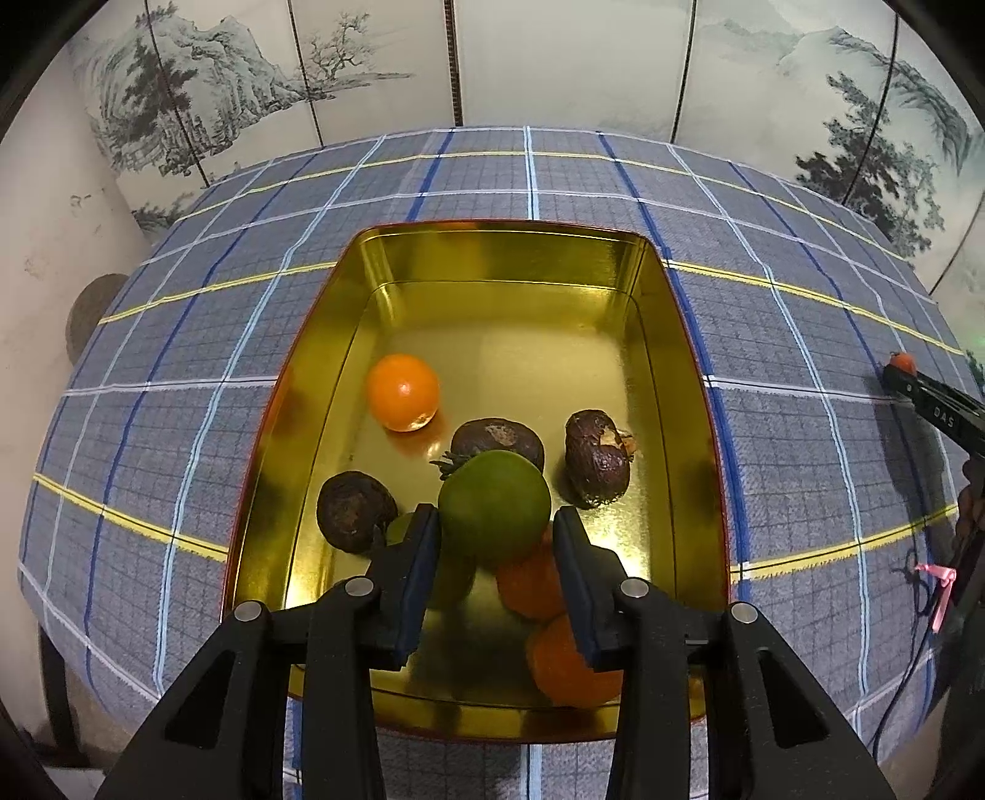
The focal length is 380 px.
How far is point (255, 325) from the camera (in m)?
0.23
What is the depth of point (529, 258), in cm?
21.6
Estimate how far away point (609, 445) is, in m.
0.14
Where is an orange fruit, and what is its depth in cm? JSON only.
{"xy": [401, 384], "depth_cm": 16.3}
